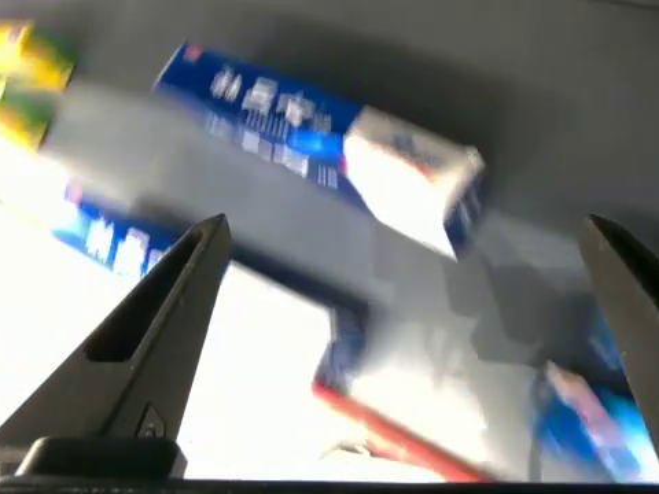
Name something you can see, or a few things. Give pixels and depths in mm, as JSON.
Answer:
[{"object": "blue box", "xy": [327, 137], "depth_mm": 267}]

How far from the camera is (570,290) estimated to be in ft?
0.781

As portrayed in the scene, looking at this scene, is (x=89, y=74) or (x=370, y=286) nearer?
(x=370, y=286)

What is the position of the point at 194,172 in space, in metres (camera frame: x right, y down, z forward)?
(-0.112, -0.061, 0.386)

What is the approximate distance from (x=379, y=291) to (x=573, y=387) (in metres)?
0.125

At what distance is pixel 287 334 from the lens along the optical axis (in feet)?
0.765

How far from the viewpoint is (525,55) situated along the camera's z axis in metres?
0.294

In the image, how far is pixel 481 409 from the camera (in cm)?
24.3

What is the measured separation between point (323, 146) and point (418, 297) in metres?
0.107

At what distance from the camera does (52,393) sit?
0.079 metres

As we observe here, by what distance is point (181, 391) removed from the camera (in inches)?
3.99

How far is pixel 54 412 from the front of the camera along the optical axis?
7.6cm

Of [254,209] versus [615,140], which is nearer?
[615,140]

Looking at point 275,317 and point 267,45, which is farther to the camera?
point 267,45

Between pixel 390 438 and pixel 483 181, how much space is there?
164 mm

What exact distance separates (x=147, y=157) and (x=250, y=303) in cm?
23.1

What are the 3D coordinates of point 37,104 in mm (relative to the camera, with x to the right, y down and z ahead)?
(-292, -143, 480)

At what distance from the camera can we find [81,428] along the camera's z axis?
0.239 feet
